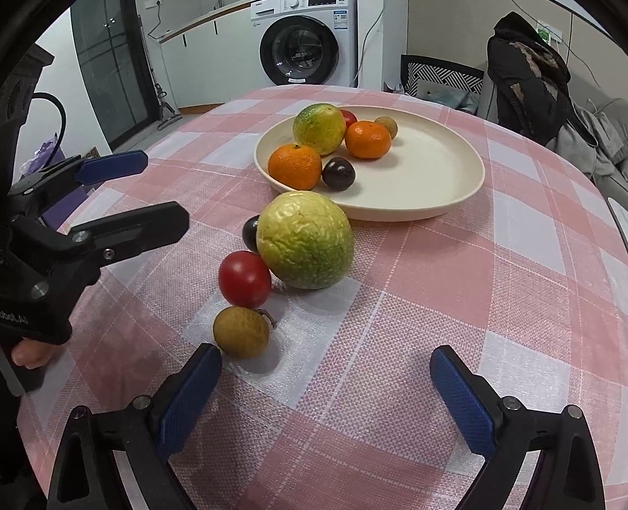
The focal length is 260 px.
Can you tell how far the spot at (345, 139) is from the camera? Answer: The depth of the spot at (345, 139) is 21.1 cm.
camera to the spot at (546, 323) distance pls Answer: The distance between the lens and the spot at (546, 323) is 11.0 cm.
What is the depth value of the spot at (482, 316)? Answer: The distance from the camera to the spot at (482, 316) is 12.1 cm.
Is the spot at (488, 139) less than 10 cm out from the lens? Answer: Nope.
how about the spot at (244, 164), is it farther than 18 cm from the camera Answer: Yep.
